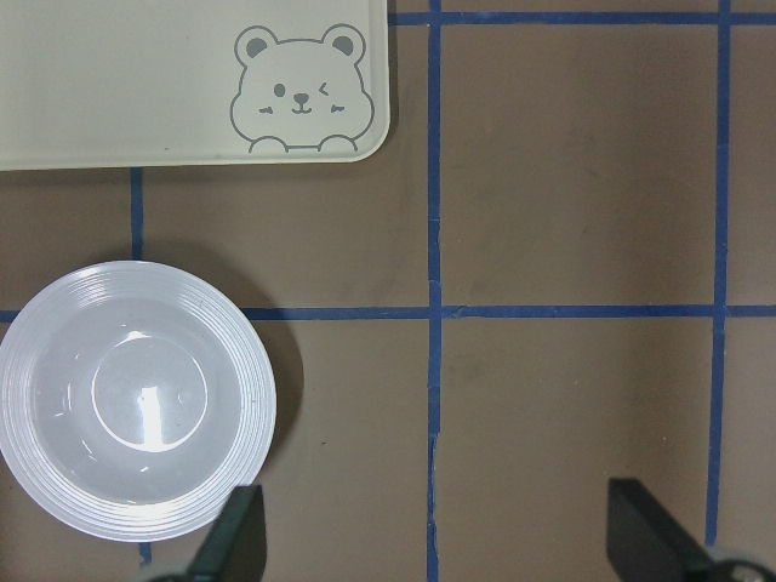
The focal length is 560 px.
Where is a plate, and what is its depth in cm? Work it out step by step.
Location: (138, 384)
Edges: (137, 262), (137, 541)
Span in the image = 541 - 262 = 279 px
Actual span ≈ 22.6 cm
Distance = focal length × actual span / span in the image = 560 × 22.6 / 279 = 45.4 cm
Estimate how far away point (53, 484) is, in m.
0.451
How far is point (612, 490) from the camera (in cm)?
14.1
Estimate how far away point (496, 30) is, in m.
0.459
